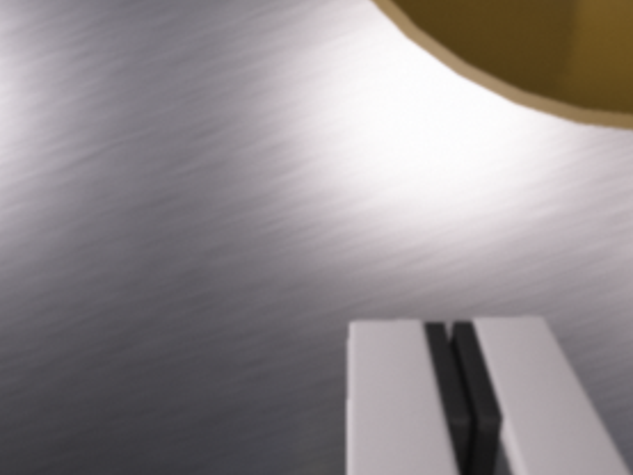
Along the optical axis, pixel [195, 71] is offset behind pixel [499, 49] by 3.3 cm.
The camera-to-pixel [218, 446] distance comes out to 21.9 cm.
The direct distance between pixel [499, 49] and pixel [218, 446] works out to 12.2 cm.
